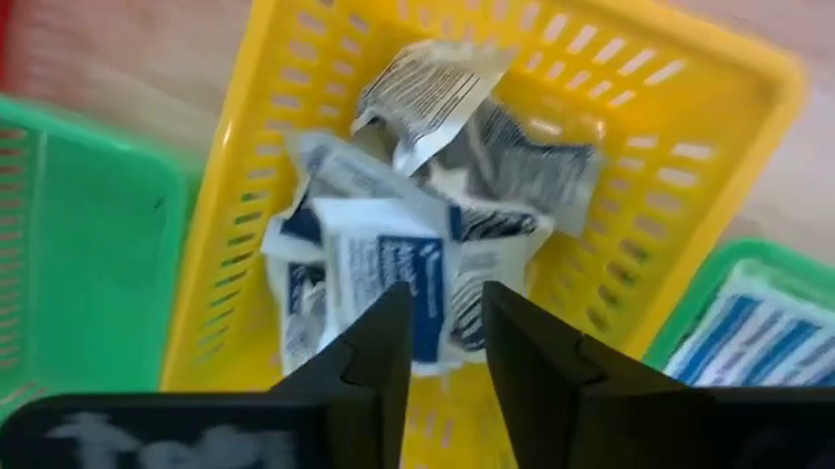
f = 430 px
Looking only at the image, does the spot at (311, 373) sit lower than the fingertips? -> Yes.
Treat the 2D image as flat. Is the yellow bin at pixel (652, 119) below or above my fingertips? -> The yellow bin at pixel (652, 119) appears above the fingertips in the 2D image.
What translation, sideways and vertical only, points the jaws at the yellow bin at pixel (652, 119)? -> Shift it 58 mm to the right and 44 mm up.
